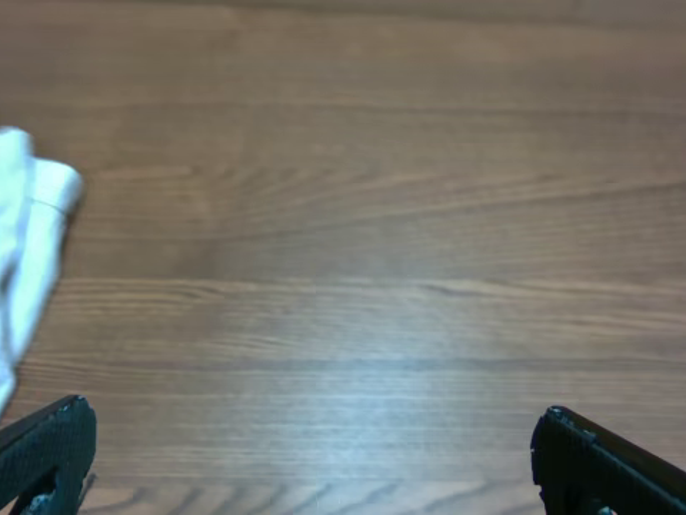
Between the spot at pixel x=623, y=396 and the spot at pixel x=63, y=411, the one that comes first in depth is the spot at pixel x=63, y=411.
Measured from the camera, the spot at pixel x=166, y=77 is 0.497 metres away.
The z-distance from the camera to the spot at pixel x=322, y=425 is 0.349 metres.
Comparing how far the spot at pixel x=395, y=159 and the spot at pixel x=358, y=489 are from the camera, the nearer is the spot at pixel x=358, y=489.
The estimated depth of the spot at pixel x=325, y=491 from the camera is 0.329 metres.
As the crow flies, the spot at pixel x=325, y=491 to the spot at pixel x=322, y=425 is 0.045 metres.
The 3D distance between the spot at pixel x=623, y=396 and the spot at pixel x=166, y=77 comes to 0.536 metres.
